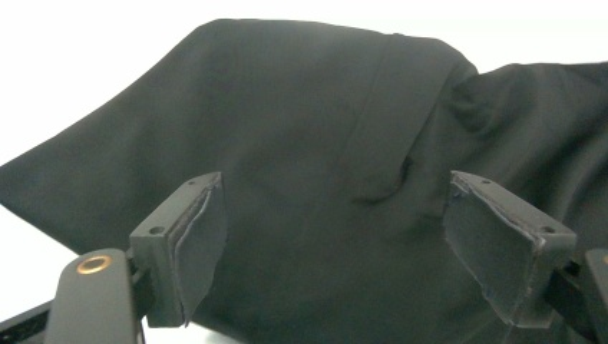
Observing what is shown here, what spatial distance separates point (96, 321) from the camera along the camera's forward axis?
0.050 meters

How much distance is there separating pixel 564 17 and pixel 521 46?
0.254 ft

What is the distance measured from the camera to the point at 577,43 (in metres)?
0.264

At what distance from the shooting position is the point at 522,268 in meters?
0.071

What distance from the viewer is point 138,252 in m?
0.065

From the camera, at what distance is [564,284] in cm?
6.5

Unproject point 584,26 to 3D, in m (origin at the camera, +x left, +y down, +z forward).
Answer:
(-0.252, -0.131, 0.278)

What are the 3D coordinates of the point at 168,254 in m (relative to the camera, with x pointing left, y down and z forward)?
(0.029, 0.017, 0.066)

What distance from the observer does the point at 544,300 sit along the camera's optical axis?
0.231ft

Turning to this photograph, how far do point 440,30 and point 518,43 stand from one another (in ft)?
0.219

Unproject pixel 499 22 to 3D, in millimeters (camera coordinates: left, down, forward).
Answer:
(-167, -128, 263)

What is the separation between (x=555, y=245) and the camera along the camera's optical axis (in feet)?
0.218

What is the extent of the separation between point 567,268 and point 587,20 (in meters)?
0.336

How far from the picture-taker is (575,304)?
0.064 metres

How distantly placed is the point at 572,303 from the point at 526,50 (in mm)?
254

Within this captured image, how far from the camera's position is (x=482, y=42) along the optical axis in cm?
24.5
